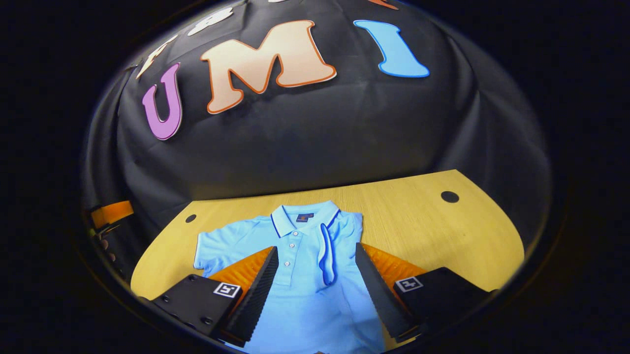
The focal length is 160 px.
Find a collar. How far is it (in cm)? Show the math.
Position in the image: (325, 209)
Edges: (272, 223), (338, 208)
Apparent size = √((338 - 272)² + (223 - 208)²) = 68 px
Physical size ≈ 16.8 cm
Depth = focal length · physical size / apparent size = 160 · 16.8 / 68 = 39.5 cm
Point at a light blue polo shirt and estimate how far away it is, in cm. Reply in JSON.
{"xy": [305, 296], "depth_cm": 19.1}
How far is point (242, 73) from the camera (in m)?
0.275
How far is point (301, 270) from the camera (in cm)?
24.0
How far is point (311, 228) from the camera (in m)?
0.330
